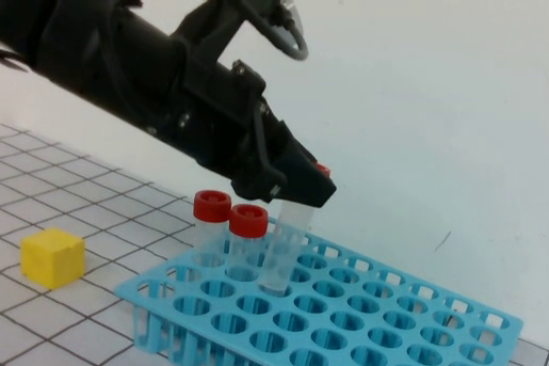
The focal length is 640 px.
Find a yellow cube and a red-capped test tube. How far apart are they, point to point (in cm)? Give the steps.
Yellow cube: at (53, 253), depth ≈ 50.7 cm
Red-capped test tube: at (211, 205), depth ≈ 49.2 cm
Offset across the image ≈ 13.1 cm
Depth offset = 50.7 − 49.2 = 1.5 cm
Total distance = √(offset across the image² + depth offset²) = √(13.1² + 1.5²) = 13.2 cm
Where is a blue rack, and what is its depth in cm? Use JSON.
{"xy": [373, 352], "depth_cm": 46.1}
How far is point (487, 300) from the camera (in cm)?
63.6
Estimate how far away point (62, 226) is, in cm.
61.6
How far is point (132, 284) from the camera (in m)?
0.47
